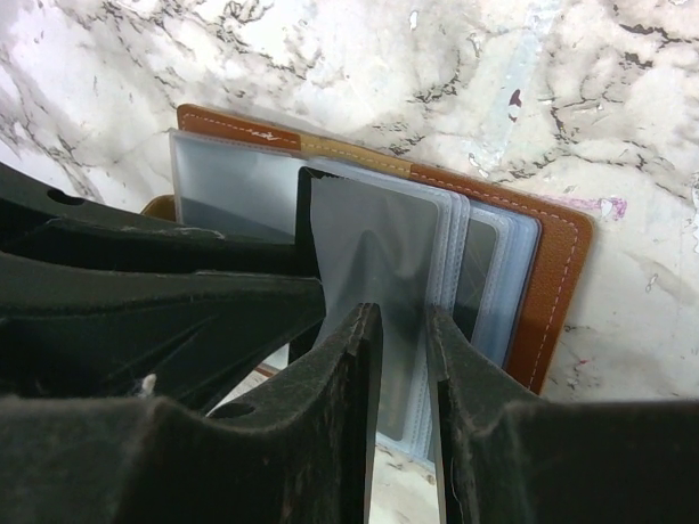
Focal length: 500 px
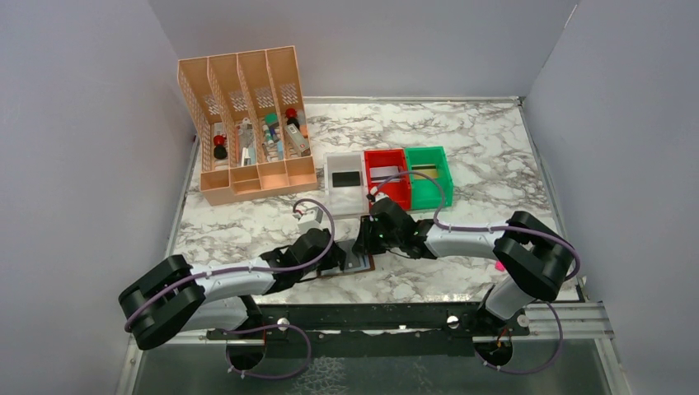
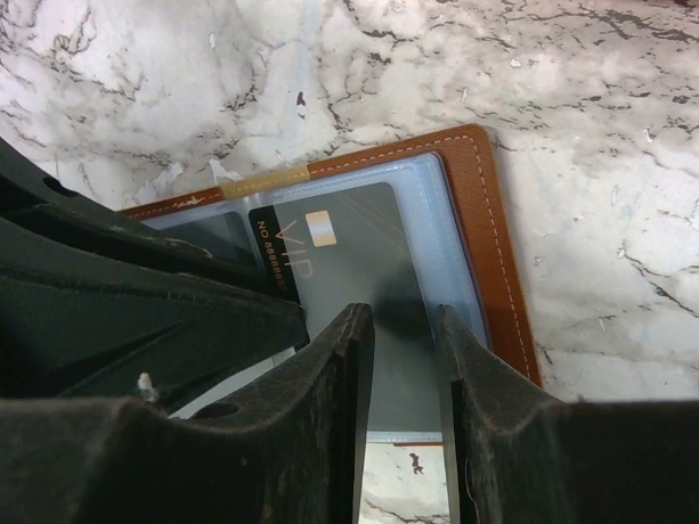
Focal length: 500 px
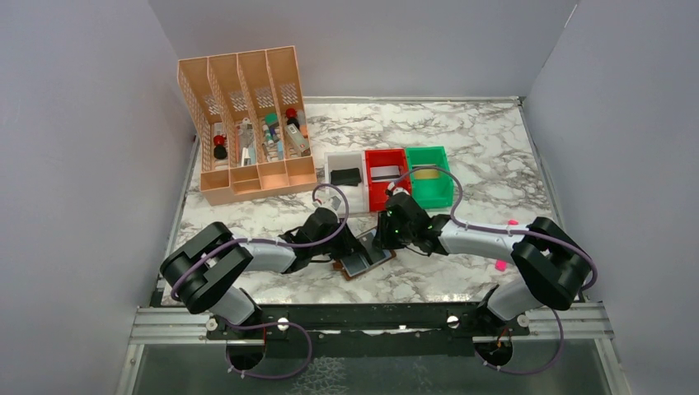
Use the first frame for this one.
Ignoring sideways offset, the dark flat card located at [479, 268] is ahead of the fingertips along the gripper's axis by 0.8 cm.
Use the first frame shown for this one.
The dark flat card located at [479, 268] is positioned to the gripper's right.
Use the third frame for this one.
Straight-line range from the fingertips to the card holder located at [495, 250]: 3.4 cm.
